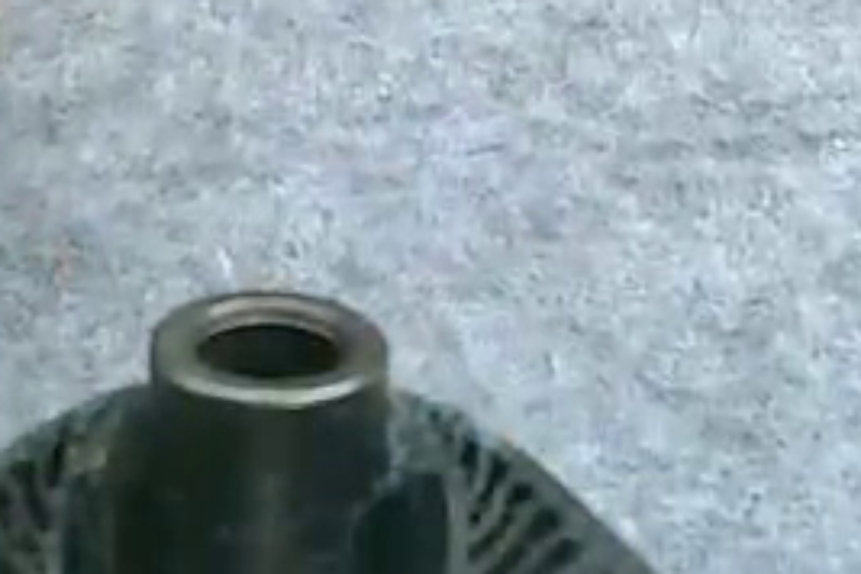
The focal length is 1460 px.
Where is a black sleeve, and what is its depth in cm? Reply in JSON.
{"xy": [259, 504], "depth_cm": 10.9}
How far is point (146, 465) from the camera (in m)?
0.113
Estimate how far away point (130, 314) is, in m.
0.183
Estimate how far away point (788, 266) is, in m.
0.186
